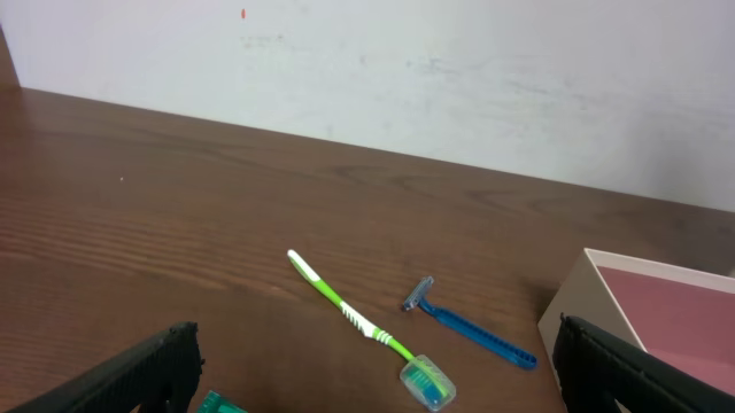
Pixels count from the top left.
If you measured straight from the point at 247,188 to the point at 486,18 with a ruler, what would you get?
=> Around 39.6 cm.
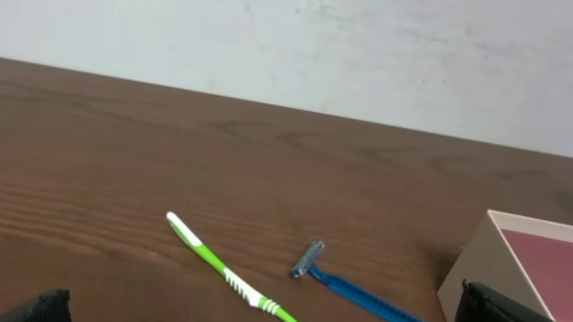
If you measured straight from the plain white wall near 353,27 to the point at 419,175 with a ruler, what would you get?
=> Around 22.0 cm.
